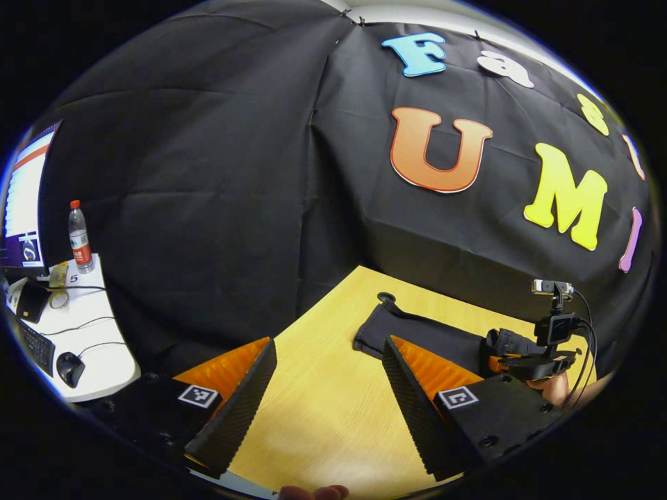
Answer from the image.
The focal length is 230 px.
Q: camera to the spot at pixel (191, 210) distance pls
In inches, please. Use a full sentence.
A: Relative to the camera, the spot at pixel (191, 210) sits at a depth of 21.6 in.
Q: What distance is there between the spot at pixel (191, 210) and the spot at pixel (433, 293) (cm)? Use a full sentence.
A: Measured point to point, the spot at pixel (191, 210) and the spot at pixel (433, 293) are 83.4 cm apart.
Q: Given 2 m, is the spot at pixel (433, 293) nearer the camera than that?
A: Yes.
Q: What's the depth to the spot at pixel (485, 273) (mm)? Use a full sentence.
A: Along the camera's viewing axis, the spot at pixel (485, 273) is 597 mm out.
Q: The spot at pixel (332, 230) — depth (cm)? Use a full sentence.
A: Seen from the camera, the spot at pixel (332, 230) lies at a depth of 84.4 cm.
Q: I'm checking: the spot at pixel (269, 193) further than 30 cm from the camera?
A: Yes.
